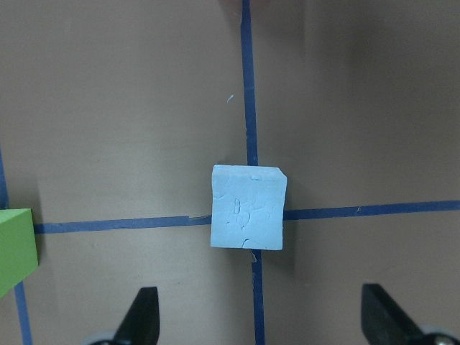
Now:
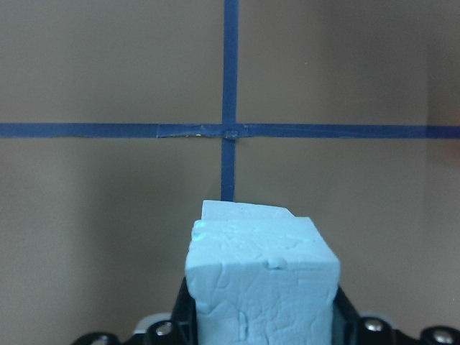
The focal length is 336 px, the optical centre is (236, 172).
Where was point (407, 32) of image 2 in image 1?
out of view
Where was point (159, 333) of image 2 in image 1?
on the gripper
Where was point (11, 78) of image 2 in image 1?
out of view
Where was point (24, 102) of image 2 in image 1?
out of view
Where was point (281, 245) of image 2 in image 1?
moved
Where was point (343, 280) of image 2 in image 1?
out of view
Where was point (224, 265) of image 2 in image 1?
moved
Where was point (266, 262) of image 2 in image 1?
moved
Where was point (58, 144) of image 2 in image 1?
out of view
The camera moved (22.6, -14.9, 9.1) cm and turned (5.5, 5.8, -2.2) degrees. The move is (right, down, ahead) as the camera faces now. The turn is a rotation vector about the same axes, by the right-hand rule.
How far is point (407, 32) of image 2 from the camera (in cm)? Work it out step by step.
Same point in image 1: out of view, so can't triangulate
Depth ≈ 24.3 cm
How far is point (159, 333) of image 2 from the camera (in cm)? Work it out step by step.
Same point in image 1: it moves with the camera, so can't triangulate
Depth ≈ 10.7 cm
